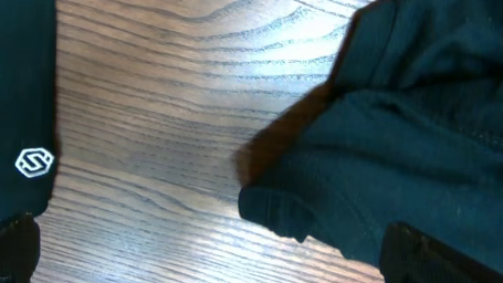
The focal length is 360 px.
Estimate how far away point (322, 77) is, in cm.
21.0
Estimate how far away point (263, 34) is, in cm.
20.6
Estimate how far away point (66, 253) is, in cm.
22.6
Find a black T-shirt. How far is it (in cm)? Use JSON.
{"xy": [442, 106], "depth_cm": 19.1}
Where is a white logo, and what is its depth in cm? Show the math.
Position in the image: (34, 164)
Edge pixels: (27, 177), (41, 147)
Span in the image = √((41 − 27)² + (177 − 147)²) = 33 px
True span ≈ 1.9 cm
Distance from the camera = focal length × true span / span in the image = 360 × 1.9 / 33 = 20.7 cm
